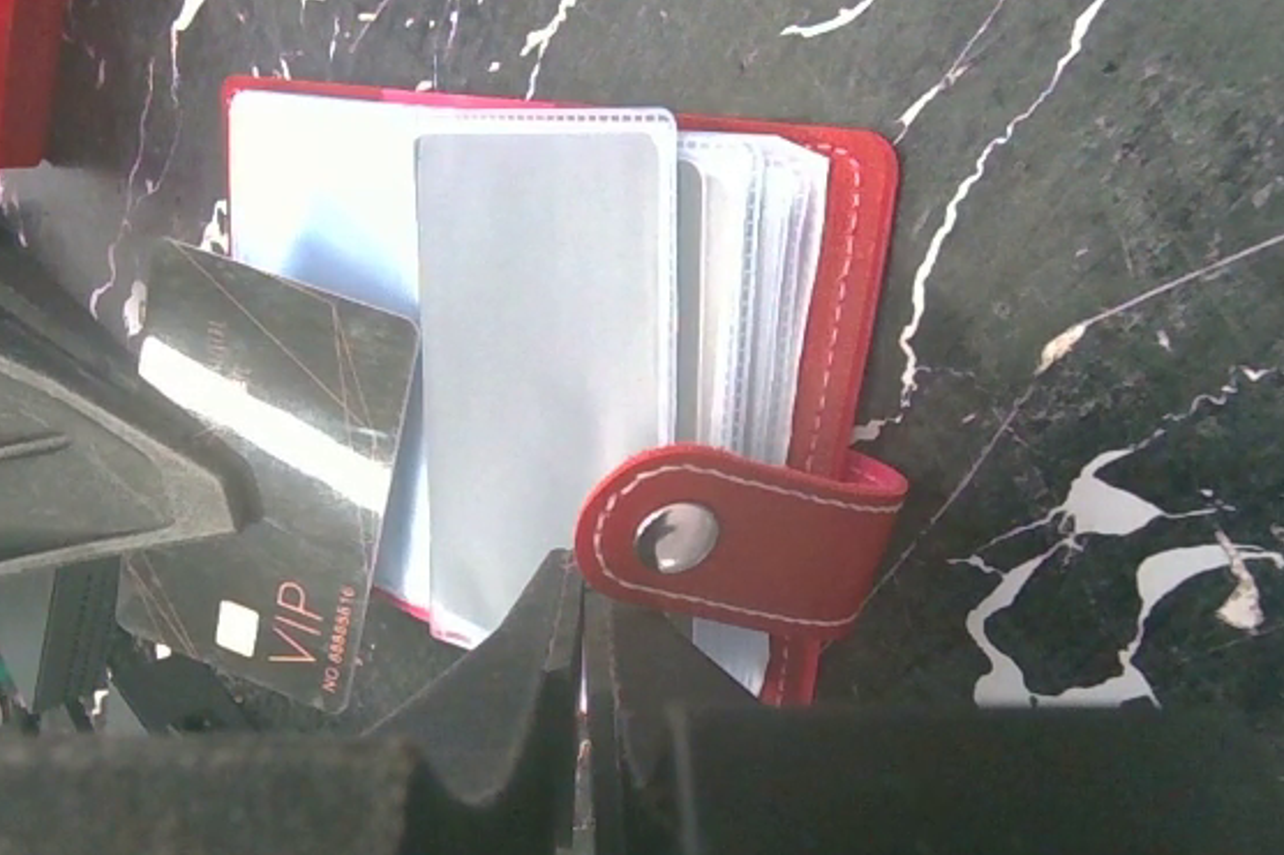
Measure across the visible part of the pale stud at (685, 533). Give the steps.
True size ≈ 1.0 cm
Endpoints: (638, 554), (717, 520)
Size in pixels = sqrt((717 - 638)^2 + (554 - 520)^2) = 86 px
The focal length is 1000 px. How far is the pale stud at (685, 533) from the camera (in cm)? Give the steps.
Distance from the camera = focal length * true size / size in pixels = 1000 * 1.0 / 86 = 11.6 cm
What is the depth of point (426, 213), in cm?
16.6
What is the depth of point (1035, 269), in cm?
11.6
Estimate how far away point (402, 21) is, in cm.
18.3
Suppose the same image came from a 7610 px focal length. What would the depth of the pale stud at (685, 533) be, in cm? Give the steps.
Distance from the camera = focal length * true size / size in pixels = 7610 * 1.0 / 86 = 88.5 cm
